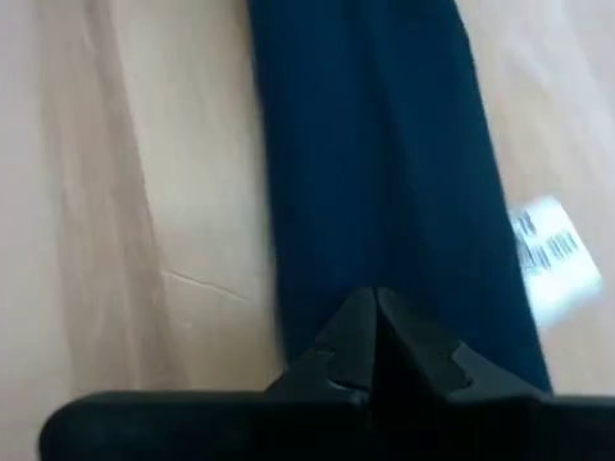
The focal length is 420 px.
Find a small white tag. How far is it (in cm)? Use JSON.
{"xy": [555, 256], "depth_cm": 14.7}
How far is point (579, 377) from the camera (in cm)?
13.7
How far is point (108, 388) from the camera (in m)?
0.099
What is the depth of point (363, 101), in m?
0.132
